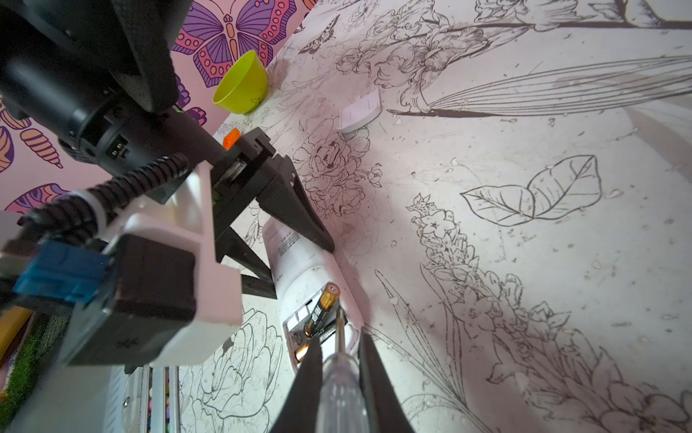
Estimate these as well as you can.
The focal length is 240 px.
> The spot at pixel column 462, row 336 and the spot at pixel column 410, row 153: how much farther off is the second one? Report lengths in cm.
Seen from the camera, the spot at pixel column 410, row 153 lies further off than the spot at pixel column 462, row 336 by about 7.2 centimeters.
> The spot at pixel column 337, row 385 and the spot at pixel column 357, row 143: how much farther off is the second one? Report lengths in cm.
Seen from the camera, the spot at pixel column 357, row 143 lies further off than the spot at pixel column 337, row 385 by about 17.6 centimeters.
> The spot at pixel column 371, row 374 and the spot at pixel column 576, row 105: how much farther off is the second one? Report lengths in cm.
Seen from the camera, the spot at pixel column 576, row 105 lies further off than the spot at pixel column 371, row 374 by about 7.8 centimeters.
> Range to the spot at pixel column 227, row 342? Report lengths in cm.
From where the picture was taken, the spot at pixel column 227, row 342 is about 22.9 centimeters away.
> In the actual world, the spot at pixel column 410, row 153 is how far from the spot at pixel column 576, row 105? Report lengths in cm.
Between the spot at pixel column 410, row 153 and the spot at pixel column 576, row 105, the distance is 10.2 centimeters.
